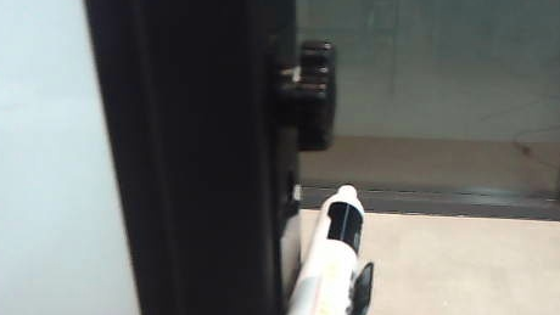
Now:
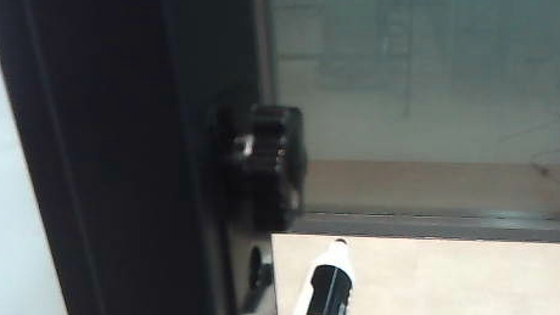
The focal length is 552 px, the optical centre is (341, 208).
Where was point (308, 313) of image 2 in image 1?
[328, 237]
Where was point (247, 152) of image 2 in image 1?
[296, 80]
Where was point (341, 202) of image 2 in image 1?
[326, 177]
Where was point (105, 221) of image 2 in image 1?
[180, 137]
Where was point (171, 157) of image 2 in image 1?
[242, 80]
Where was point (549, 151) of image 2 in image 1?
[531, 130]
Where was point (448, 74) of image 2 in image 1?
[434, 51]
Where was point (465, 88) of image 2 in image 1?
[451, 65]
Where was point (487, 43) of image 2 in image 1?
[474, 20]
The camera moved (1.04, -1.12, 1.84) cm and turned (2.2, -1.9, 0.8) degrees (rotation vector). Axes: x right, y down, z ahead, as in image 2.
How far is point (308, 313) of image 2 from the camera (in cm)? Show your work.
In image 1: (328, 237)
Lens distortion: small
Without the rotation = (328, 237) rotated by (-2.2, 1.9, -0.8) degrees = (347, 258)
Parallax in y = 258 - 313 = -55 px
Pixels from centre = 258 - 208 = 50 px
Depth = (focal length * move down - pixels from centre * move ahead) / parallax = (552 * (-1.12) - 50 * 1.84) / (-55) = (-618.24 - 92) / (-55) = -710.24 / (-55) = 12.9 cm
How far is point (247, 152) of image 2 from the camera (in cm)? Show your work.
In image 1: (296, 80)
Lens distortion: small
Without the rotation = (296, 80) rotated by (-2.2, 1.9, -0.8) degrees = (313, 103)
Parallax in x = 313 - 247 = 66 px
Pixels from centre = 313 - 341 = -28 px
Depth = (focal length * move right - pixels from centre * move ahead) / parallax = (552 * 1.04 - (-28) * 1.84) / 66 = (574.08 - (-51.52)) / 66 = 625.6 / 66 = 9.5 cm
